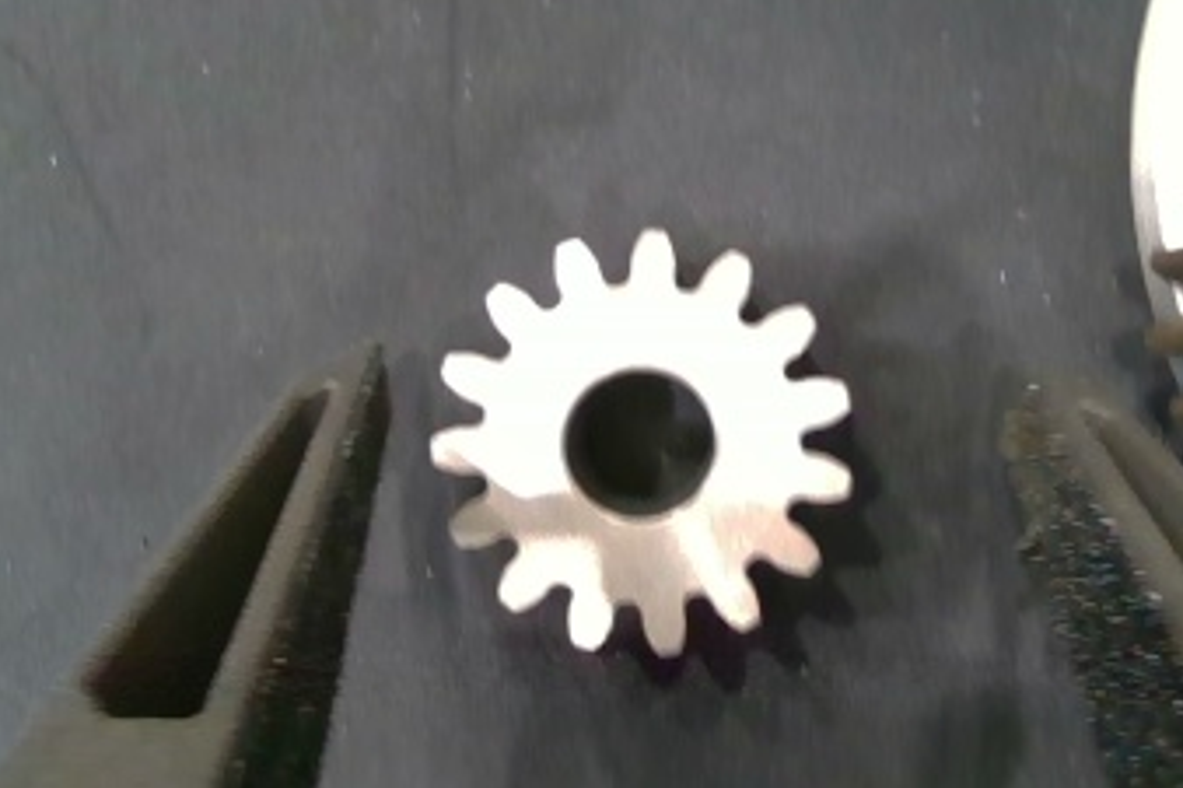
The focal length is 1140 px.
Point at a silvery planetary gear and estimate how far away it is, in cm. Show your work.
Position in the image: (638, 341)
Edges: (640, 239), (640, 611)
Size in the image = 611 - 239 = 372 px
True size ≈ 3.7 cm
Distance from the camera = focal length * true size / size in the image = 1140 * 3.7 / 372 = 11.3 cm
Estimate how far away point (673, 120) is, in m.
0.14
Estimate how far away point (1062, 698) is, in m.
0.14
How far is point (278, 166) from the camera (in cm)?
13.8
